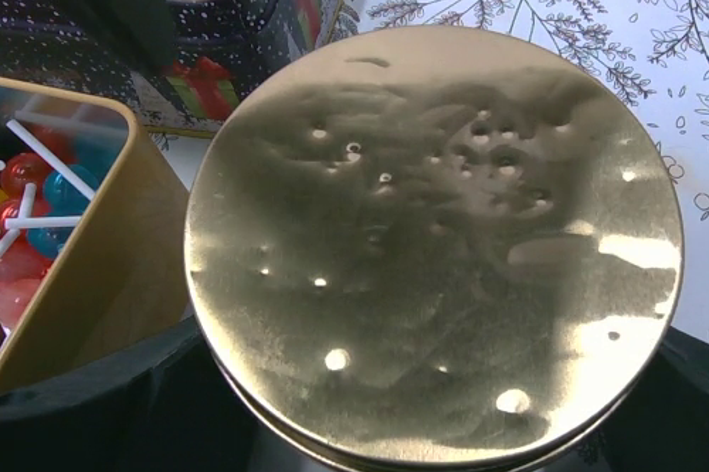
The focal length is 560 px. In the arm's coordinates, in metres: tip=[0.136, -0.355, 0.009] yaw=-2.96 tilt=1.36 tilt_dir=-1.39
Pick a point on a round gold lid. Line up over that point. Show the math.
Round gold lid: at (434, 241)
Going straight down, the gripper lands at: (428, 296)
Gap right in the picture ~ 0.000 m
Gap up in the picture ~ -0.014 m (measured in the arm's xy plane; from this camera angle, the point appears above the landing spot)
Picture right, in the arm's axes = (cos(yaw), sin(yaw)) = (cos(-2.96), sin(-2.96)) = (-0.984, -0.181)
Picture up, in the arm's axes = (-sin(yaw), cos(yaw)) = (0.181, -0.984)
Move = gap right * picture right + gap up * picture up = 0.000 * (-0.984, -0.181) + (-0.014) * (0.181, -0.984) = (-0.003, 0.014) m
New position = tip + move = (0.136, -0.355) + (-0.003, 0.014) = (0.133, -0.341) m
Distance to move = sqrt((-0.003)**2 + 0.014**2) = 0.014 m
Lined up before the move (within 0.02 m)? 0.014 < 0.02, so yes
